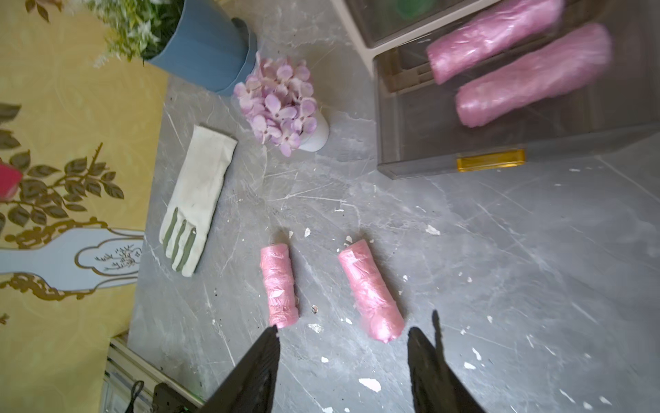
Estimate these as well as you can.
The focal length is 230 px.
Prompt: How wide is the pink roll at (383,323), so I know how far to open the claw? Reply in plain English.
Response: The pink roll at (383,323): about 3.6 cm.

Prompt: the depth at the pink roll at (383,323)? Reply in plain English.
Response: I'd estimate 24.1 cm.

